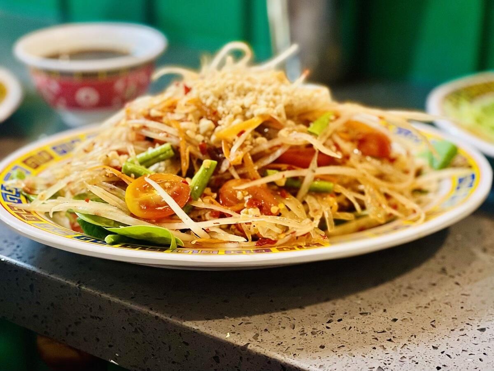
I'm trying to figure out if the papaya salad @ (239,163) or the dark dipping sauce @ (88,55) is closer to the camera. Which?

Should be the papaya salad.

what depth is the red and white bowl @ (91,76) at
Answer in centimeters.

Around 61.2 cm.

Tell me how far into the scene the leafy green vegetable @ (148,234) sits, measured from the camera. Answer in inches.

The depth is 16.2 in.

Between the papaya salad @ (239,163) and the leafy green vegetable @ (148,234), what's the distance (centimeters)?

They're about 6.7 cm apart.

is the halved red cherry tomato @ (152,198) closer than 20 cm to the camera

No.

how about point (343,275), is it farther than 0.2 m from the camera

Yes.

